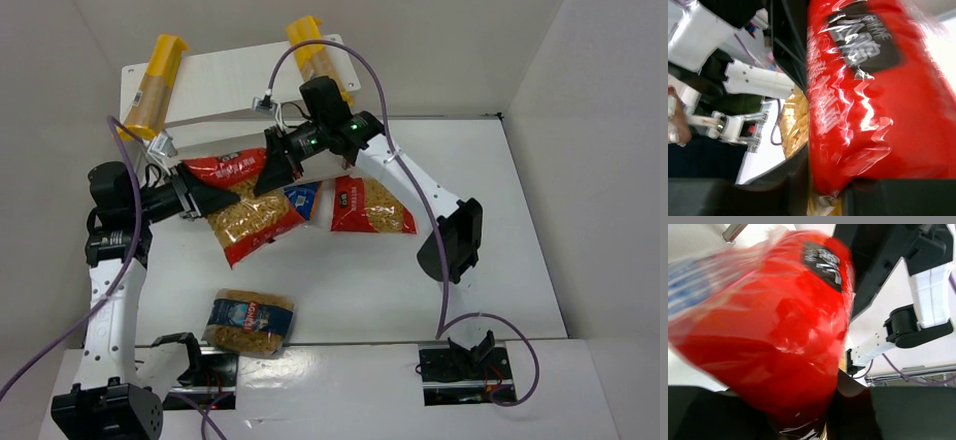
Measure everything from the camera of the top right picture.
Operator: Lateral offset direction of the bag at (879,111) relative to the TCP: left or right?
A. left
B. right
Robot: B
